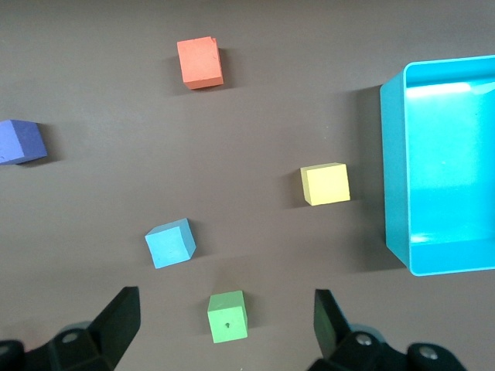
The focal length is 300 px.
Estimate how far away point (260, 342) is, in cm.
58.3
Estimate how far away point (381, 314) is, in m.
0.579
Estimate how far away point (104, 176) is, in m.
0.542
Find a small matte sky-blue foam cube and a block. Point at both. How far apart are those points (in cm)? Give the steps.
Small matte sky-blue foam cube: pixel (171, 243), depth ≈ 49.4 cm
Block: pixel (198, 53), depth ≈ 45.7 cm
Gap across the image ≈ 30.2 cm
Depth gap = 49.4 - 45.7 = 3.7 cm
Total distance = √(gap across the image² + depth gap²) = √(30.2² + 3.7²) = 30.4 cm
